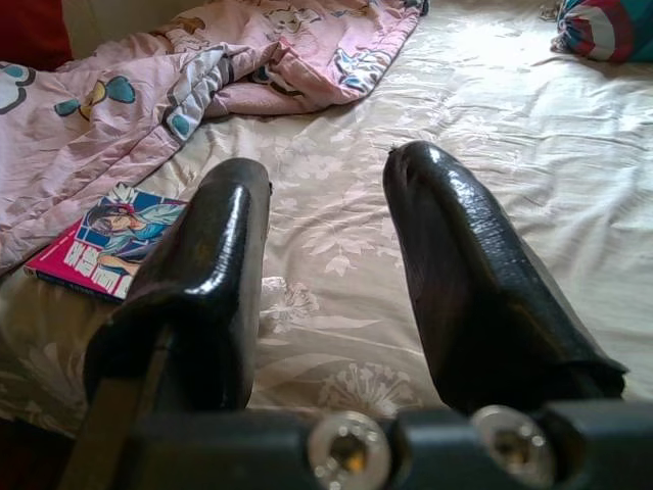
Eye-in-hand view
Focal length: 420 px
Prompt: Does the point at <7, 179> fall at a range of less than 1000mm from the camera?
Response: yes

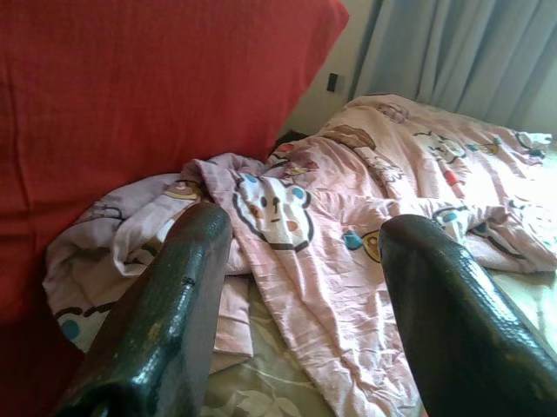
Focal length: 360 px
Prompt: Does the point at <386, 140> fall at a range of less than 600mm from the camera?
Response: no

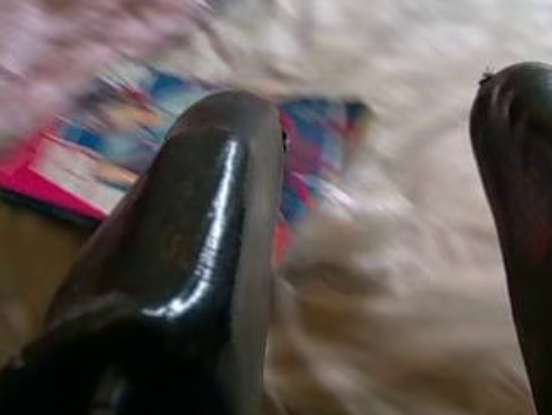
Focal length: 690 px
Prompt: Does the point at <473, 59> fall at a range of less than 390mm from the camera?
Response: no

